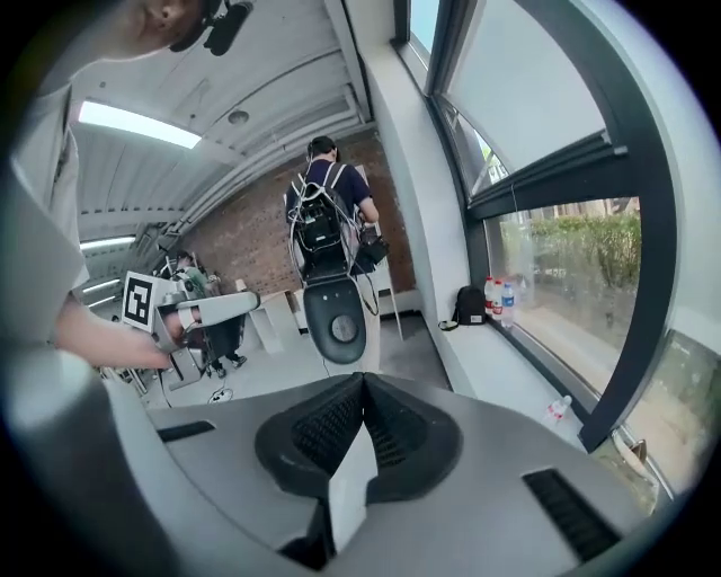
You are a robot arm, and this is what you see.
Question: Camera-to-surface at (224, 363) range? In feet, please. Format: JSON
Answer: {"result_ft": 6.4}

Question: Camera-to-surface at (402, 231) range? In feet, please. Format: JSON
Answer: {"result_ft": 6.8}

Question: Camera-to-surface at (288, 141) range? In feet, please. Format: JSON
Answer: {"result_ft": 5.2}

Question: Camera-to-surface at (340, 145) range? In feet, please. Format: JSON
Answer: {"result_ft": 6.2}

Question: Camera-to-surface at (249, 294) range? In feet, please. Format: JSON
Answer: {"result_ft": 0.6}

